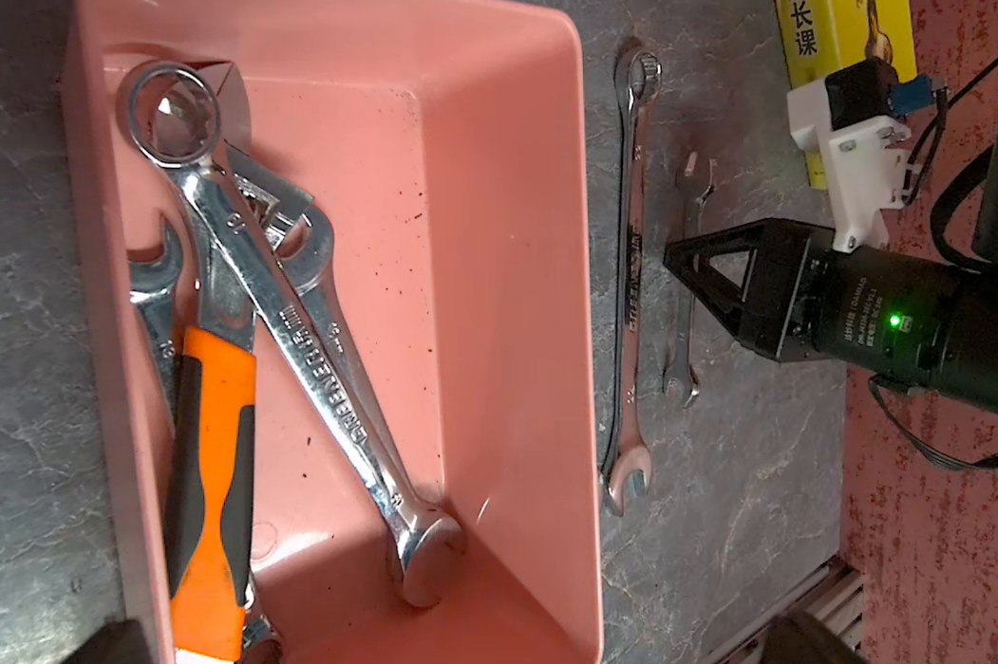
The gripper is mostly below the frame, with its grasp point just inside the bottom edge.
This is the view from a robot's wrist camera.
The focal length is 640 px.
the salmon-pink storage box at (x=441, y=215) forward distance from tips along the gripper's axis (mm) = 204
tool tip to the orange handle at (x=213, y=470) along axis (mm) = 99
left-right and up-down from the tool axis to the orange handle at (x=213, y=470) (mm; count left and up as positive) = [80, -57]
